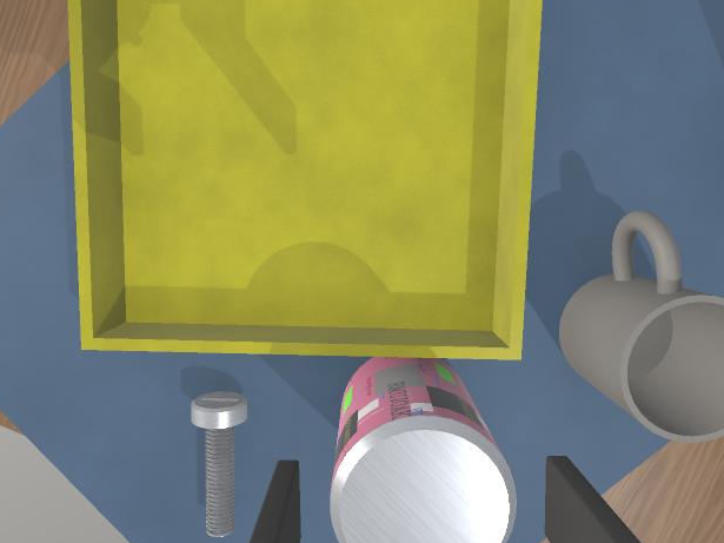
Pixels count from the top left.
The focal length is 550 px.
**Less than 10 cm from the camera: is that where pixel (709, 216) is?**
Nope

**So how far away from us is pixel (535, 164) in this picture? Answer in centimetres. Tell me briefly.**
The camera sees pixel (535, 164) at a depth of 30.6 cm.

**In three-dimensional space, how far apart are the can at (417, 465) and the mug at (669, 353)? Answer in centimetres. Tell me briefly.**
The distance of the can at (417, 465) from the mug at (669, 353) is about 18.5 cm.

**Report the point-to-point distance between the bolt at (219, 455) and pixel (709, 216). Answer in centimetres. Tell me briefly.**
From the bolt at (219, 455) to pixel (709, 216) it is 30.5 cm.

